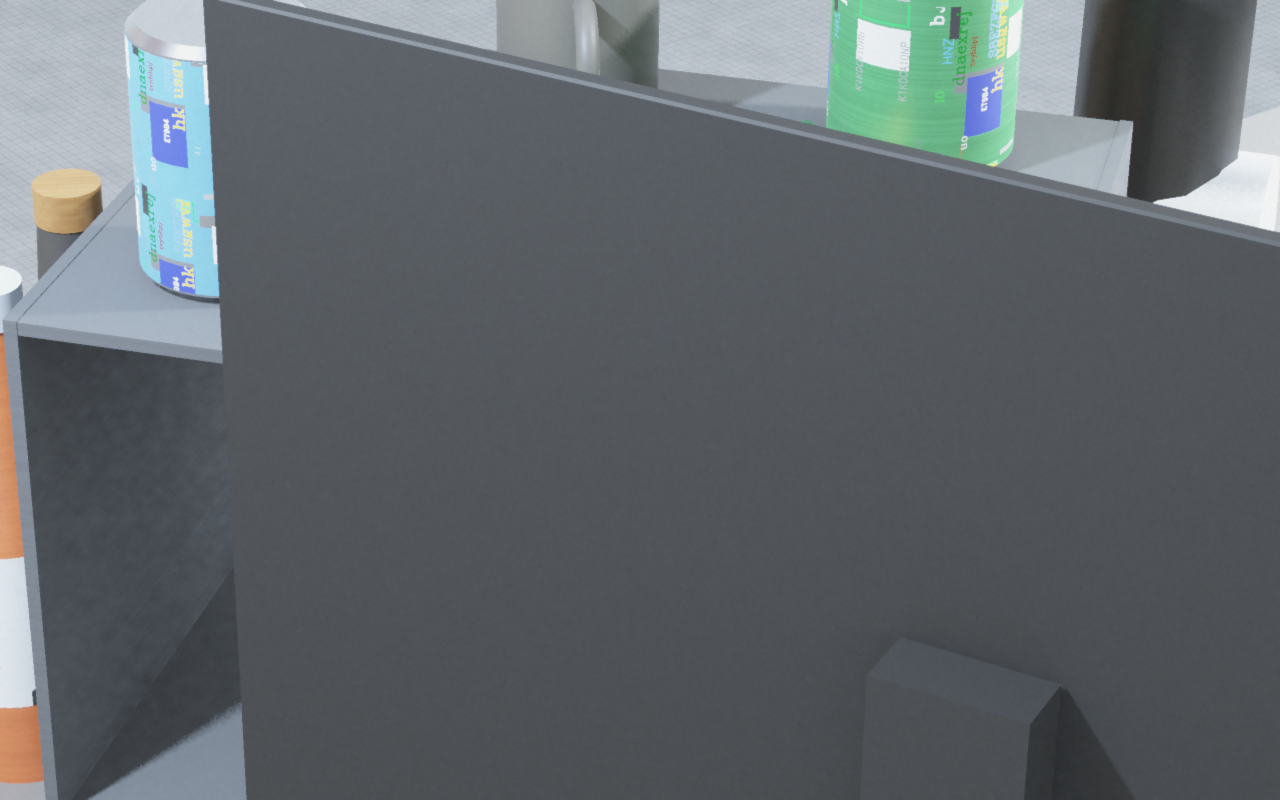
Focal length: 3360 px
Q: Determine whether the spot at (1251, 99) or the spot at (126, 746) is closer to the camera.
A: spot at (126, 746)
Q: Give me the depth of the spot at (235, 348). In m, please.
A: 1.16
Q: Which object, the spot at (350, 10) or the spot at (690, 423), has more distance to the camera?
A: spot at (350, 10)
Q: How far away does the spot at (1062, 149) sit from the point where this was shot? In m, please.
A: 1.48
